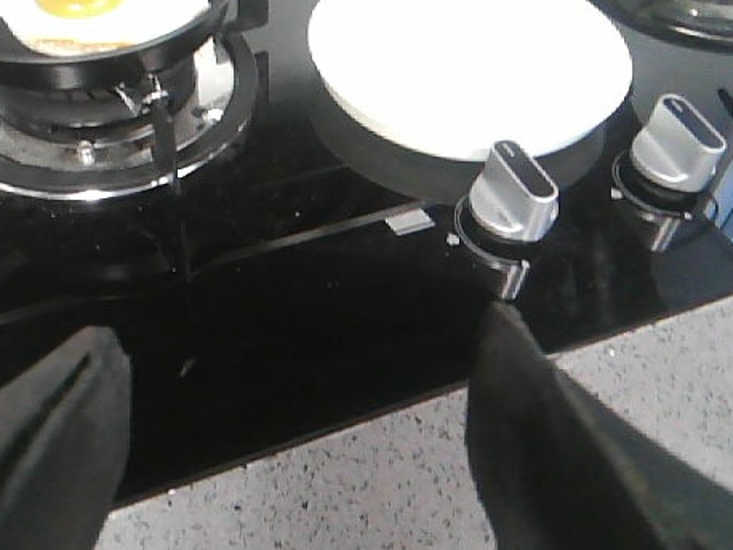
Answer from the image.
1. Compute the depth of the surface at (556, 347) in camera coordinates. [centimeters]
34.8 cm
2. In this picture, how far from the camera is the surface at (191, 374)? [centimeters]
32.2 cm
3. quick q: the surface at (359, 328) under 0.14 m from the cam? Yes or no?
no
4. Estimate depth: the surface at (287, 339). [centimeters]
33.6 cm
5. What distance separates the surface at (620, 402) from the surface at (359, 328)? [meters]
0.111 m
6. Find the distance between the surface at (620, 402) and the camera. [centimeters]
33.7 cm
